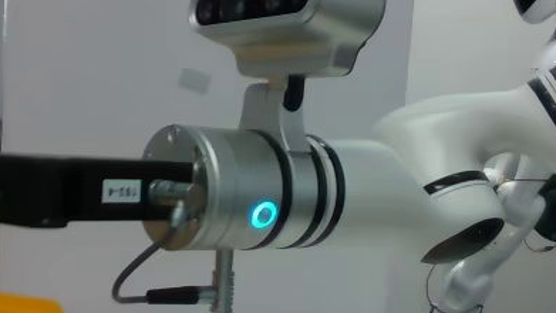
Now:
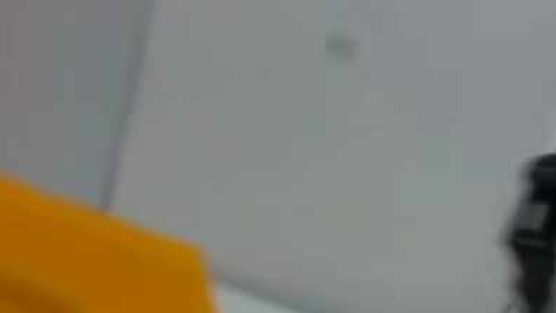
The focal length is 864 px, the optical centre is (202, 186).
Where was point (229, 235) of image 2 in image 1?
[119, 290]
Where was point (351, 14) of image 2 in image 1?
[192, 53]
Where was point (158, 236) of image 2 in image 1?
[13, 299]
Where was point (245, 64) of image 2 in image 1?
[101, 119]
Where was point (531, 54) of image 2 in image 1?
[364, 60]
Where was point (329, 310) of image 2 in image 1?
out of view
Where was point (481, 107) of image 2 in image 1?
[330, 118]
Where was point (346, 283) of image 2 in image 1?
out of view
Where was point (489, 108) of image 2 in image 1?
[338, 118]
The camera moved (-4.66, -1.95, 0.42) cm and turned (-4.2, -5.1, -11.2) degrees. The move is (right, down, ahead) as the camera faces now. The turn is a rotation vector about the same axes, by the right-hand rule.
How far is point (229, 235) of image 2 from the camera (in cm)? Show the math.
Match in image 1: (119, 290)
Lens distortion: small
Corrected for the turn = (119, 290) rotated by (4.2, 5.1, 11.2) degrees = (184, 216)
Parallax in x = 184 - 229 = -45 px
Pixels from centre = 184 - 202 = -18 px
Depth = (focal length × move right - pixels from centre × move ahead) / parallax = (864 × (-4.66) - (-18) × 0.42) / (-45) = (-4026.24 - (-7.56)) / (-45) = -4018.68 / (-45) = 89.3 cm
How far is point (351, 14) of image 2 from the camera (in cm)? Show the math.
Match in image 1: (192, 53)
Lens distortion: small
Corrected for the turn = (192, 53) rotated by (4.2, 5.1, 11.2) degrees = (302, -5)
Parallax in x = 302 - 351 = -49 px
Pixels from centre = 302 - 202 = 100 px
Depth = (focal length × move right - pixels from centre × move ahead) / parallax = (864 × (-4.66) - 100 × 0.42) / (-49) = (-4026.24 - 42) / (-49) = -4068.24 / (-49) = 83.0 cm
